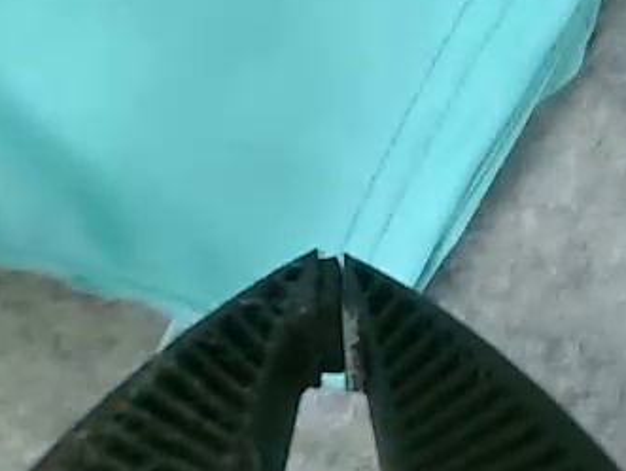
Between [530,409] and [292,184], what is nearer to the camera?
[530,409]

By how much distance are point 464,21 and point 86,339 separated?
126 mm

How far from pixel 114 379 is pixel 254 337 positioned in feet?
0.424

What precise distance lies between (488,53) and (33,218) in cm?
11.1

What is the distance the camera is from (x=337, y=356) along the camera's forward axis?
5.13 inches

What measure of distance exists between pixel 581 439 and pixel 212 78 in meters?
0.124

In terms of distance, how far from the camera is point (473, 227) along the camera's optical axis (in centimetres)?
20.2

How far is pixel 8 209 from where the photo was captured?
0.204m

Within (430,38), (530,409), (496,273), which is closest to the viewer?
(530,409)

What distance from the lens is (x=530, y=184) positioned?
19.6 cm

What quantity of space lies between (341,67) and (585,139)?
0.189ft

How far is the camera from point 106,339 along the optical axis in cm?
22.8

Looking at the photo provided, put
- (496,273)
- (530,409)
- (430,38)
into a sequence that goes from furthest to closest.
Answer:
(496,273) → (430,38) → (530,409)

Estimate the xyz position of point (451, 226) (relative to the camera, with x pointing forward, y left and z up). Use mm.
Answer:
(197, -32, 2)

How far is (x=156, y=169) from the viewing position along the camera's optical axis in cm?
20.0

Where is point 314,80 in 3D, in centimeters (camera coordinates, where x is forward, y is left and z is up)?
(18.9, 0.0, 3.4)

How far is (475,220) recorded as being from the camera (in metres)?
0.201

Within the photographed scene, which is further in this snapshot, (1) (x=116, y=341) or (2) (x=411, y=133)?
(1) (x=116, y=341)

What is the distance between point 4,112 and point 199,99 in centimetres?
4.3

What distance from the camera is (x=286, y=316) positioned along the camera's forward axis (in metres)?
0.119

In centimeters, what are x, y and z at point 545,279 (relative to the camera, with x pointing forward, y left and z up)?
(20.7, -5.7, -1.1)

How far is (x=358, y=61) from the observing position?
18.6 cm
